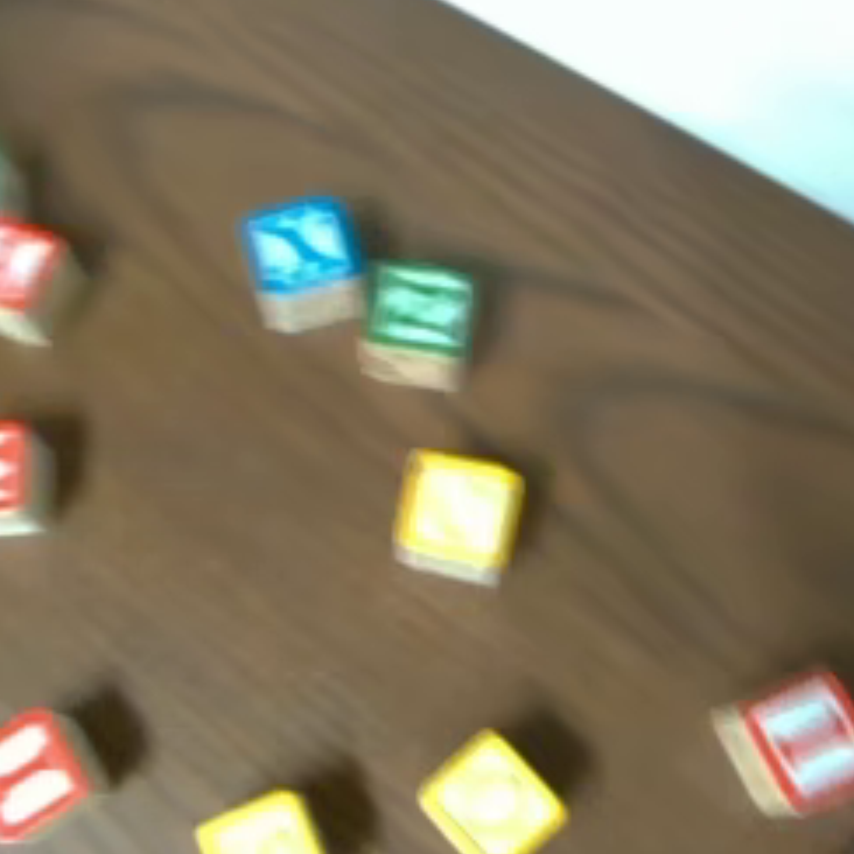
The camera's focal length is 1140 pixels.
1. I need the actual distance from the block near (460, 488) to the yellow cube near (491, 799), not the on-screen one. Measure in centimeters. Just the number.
9.1
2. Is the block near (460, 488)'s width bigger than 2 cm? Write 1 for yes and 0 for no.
1
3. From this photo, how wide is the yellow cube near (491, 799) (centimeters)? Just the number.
3.3
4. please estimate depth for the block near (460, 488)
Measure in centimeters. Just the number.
34.2
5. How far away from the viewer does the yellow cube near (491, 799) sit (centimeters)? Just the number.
31.9
